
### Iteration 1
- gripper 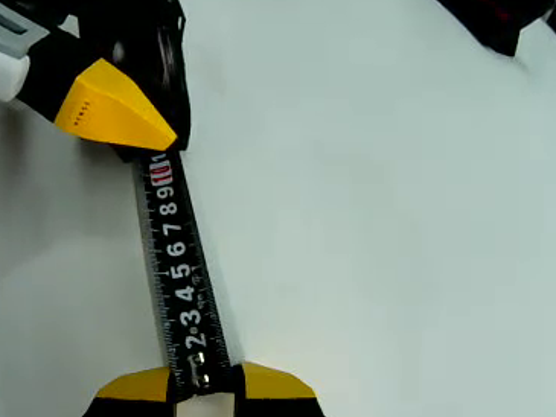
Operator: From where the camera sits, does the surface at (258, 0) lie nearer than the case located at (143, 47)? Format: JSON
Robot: {"estimate": false}

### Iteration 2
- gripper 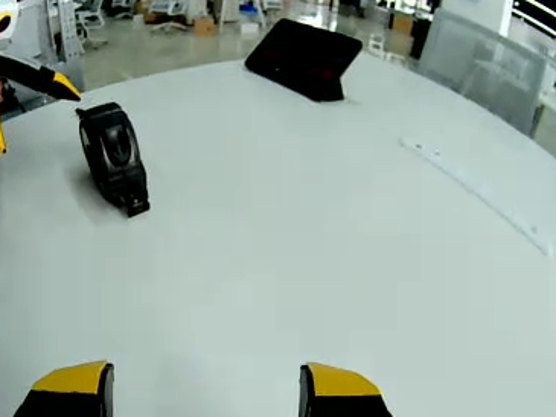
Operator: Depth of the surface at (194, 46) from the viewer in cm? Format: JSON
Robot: {"estimate_cm": 318}
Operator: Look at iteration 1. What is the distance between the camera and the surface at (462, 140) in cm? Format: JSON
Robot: {"estimate_cm": 20}
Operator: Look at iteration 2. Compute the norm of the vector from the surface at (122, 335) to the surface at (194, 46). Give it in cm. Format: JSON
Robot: {"estimate_cm": 363}
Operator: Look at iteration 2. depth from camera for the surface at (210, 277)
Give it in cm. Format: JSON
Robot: {"estimate_cm": 24}
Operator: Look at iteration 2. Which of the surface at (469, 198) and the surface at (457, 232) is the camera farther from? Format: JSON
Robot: {"estimate": "surface at (469, 198)"}
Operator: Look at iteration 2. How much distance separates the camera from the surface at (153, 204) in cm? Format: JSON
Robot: {"estimate_cm": 29}
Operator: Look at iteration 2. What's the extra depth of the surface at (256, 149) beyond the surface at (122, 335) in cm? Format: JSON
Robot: {"estimate_cm": 20}
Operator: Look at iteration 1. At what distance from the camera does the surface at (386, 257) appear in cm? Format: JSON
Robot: {"estimate_cm": 16}
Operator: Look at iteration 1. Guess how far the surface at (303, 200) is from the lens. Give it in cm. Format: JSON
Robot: {"estimate_cm": 17}
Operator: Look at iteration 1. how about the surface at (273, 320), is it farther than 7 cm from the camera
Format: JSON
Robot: {"estimate": true}
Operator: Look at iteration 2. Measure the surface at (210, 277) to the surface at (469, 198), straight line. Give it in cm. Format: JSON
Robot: {"estimate_cm": 34}
